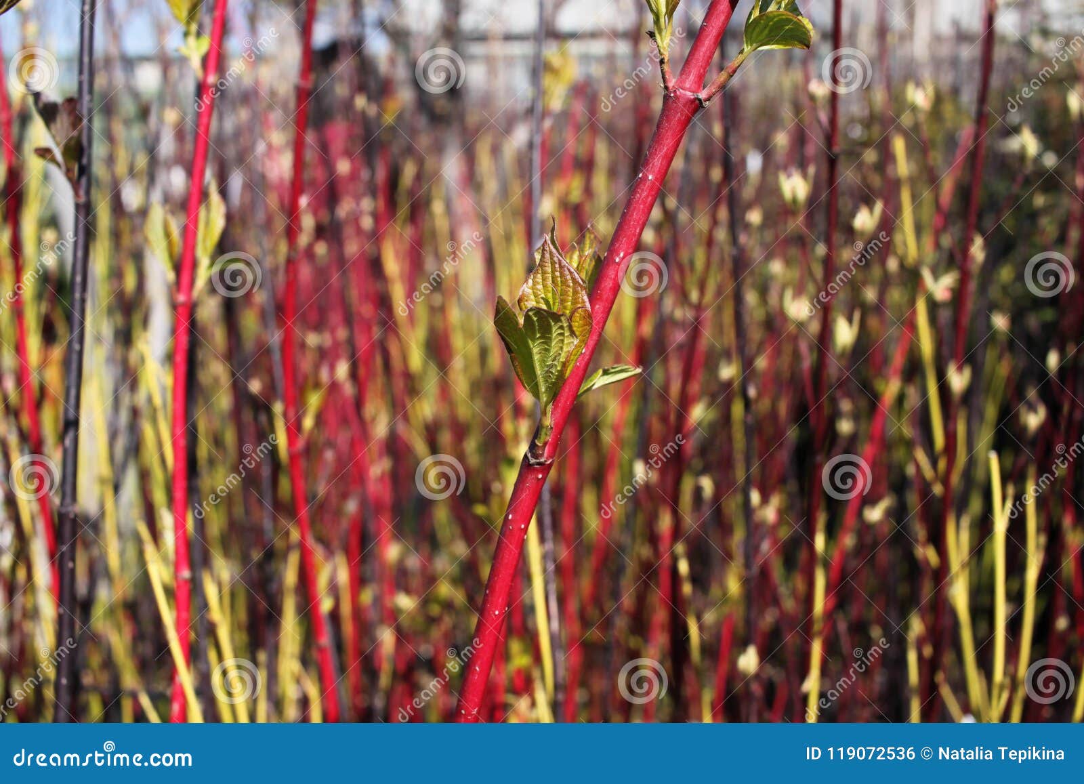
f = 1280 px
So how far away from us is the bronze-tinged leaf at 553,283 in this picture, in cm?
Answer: Roughly 25.0 centimetres
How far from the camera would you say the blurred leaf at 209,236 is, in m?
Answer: Roughly 0.390 metres
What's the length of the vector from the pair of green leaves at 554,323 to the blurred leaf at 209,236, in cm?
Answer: Roughly 18.4 centimetres
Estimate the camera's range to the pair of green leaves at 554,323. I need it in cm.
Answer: Roughly 24.3 centimetres
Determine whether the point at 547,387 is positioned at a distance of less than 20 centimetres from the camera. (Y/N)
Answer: N
